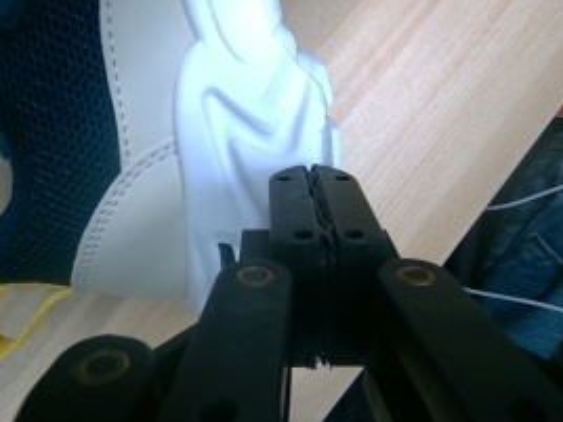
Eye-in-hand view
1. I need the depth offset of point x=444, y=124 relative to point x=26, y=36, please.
About 10 centimetres.
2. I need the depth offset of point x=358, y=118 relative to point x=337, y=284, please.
About 11 centimetres.
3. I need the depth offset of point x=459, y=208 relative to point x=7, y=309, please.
About 5 centimetres.
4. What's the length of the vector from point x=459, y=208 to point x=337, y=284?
About 15 centimetres.
